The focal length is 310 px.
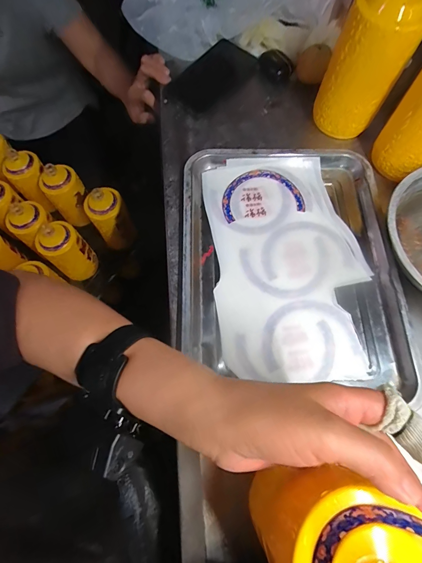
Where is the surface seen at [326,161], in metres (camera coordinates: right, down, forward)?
(0.163, -0.169, 0.440)

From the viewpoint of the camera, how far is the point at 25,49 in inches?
29.00

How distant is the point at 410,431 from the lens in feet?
0.66

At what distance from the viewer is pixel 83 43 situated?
73.7 centimetres

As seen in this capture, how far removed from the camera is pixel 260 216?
1.380ft

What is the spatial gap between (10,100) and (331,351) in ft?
3.57

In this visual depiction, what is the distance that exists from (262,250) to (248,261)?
0.02 metres

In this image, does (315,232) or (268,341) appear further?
(315,232)

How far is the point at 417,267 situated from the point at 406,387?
5.76 inches

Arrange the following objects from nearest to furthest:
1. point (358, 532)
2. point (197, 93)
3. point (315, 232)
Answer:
point (358, 532) → point (315, 232) → point (197, 93)

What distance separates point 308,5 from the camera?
0.50 m

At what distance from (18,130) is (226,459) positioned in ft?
3.66

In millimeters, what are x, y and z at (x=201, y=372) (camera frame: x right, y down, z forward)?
(-6, 59, 201)

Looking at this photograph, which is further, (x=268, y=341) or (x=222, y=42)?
(x=222, y=42)

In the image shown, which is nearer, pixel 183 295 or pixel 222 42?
pixel 183 295

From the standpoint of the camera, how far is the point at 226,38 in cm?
53.0

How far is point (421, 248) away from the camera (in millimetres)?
390

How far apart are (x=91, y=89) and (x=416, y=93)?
2.856 ft

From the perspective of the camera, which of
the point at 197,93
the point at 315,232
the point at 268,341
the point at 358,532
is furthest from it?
the point at 197,93

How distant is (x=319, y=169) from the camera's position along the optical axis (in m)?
0.44

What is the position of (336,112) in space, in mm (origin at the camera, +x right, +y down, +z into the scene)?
(177, -238, 438)

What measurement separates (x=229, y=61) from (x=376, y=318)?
18.53 inches

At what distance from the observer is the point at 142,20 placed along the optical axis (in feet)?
1.72
